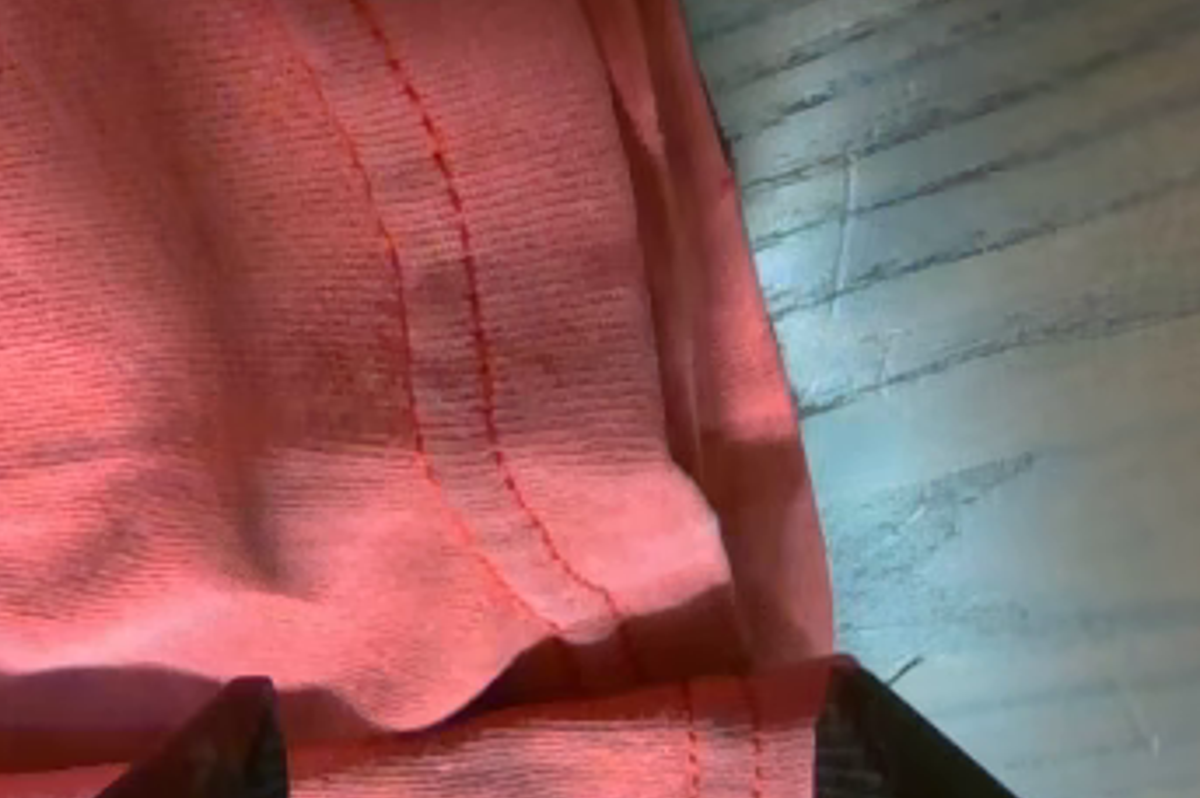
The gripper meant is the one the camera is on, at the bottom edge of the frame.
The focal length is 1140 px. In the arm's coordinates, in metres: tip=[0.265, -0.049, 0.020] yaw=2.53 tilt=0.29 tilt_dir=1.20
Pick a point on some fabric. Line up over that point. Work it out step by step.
Fabric: pixel (99, 313)
Where the gripper would land: (525, 558)
Offset right in the image ≈ -0.035 m
Offset up in the image ≈ 0.029 m
Image right, in the arm's axes = (cos(yaw), sin(yaw)) = (cos(2.53), sin(2.53)) = (-0.819, 0.574)
Image up, in the arm's axes = (-sin(yaw), cos(yaw)) = (-0.574, -0.819)
Move = offset right · image right + offset up · image up = -0.035 · (-0.819, 0.574) + 0.029 · (-0.574, -0.819) = (0.012, -0.044) m
New position = tip + move = (0.265, -0.049) + (0.012, -0.044) = (0.277, -0.093) m
Distance to move = √(0.012² + (-0.044)²) = 0.046 m
Lined up to begin with (within 0.02 m)? 0.046 ≥ 0.02, so no
